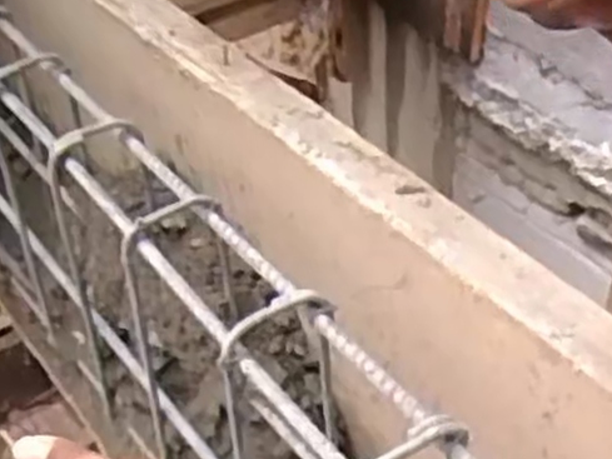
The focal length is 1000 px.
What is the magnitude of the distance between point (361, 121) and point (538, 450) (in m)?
1.680

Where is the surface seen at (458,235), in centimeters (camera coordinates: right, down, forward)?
(10.5, 0.5, 69.9)

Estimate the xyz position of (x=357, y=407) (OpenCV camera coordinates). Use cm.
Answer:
(4.4, 15.2, 85.4)

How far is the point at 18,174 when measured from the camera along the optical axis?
3.995 feet

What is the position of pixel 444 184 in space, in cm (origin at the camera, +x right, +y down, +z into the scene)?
(31.2, -10.1, 228.5)

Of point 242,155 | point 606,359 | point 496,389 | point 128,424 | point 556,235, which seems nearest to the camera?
point 606,359

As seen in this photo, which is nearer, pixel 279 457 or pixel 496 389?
pixel 496 389

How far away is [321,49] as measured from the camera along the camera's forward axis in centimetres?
254.9

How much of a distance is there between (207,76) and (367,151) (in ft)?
0.593

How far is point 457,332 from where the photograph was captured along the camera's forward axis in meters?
0.692

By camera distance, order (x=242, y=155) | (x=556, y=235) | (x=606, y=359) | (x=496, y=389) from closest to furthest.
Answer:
(x=606, y=359)
(x=496, y=389)
(x=242, y=155)
(x=556, y=235)

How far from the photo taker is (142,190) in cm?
94.6

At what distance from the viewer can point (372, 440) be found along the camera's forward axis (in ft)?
2.791

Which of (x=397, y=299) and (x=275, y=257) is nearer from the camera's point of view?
(x=397, y=299)

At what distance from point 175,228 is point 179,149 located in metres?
0.099

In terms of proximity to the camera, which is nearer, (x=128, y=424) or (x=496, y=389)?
(x=496, y=389)

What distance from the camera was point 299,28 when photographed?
8.281 feet

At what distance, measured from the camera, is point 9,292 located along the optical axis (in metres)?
1.184

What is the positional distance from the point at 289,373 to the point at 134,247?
0.192m

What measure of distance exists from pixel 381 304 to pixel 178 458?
268mm

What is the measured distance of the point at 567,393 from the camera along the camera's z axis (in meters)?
0.624

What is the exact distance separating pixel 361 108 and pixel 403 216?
160.4 centimetres

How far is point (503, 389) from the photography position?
67.8cm
